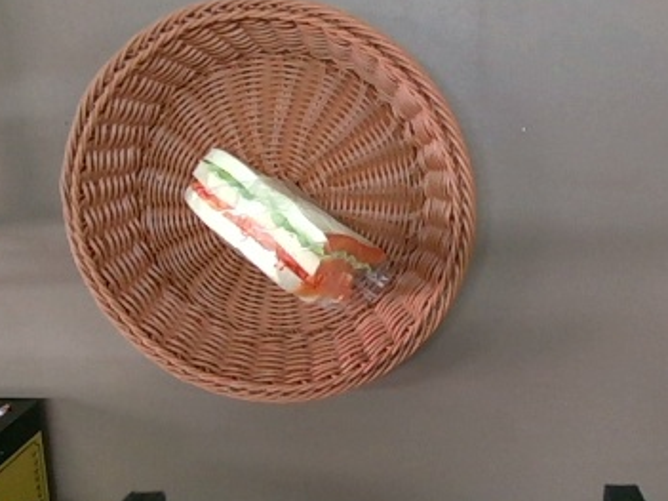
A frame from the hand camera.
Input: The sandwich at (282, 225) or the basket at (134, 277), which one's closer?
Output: The sandwich.
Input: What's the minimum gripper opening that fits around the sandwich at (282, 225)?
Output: 0.054 metres.
